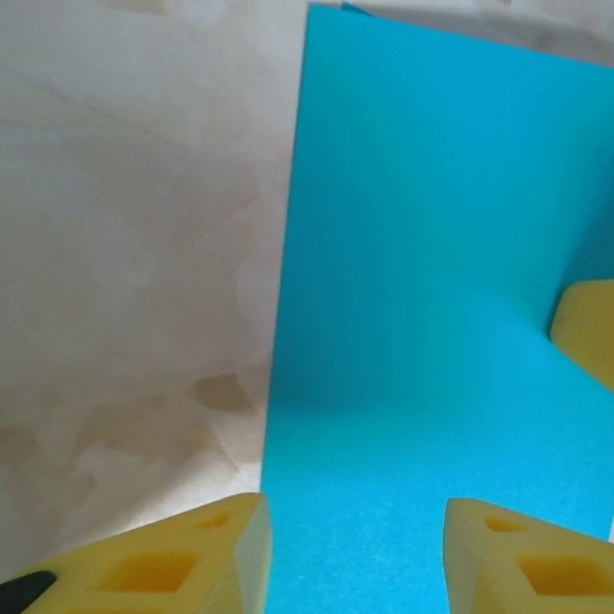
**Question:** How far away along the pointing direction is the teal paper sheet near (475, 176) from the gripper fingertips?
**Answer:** ~2.2 inches

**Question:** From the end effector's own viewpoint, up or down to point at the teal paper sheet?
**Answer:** Up

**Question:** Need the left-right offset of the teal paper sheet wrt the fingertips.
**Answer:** 1.0 inches to the right

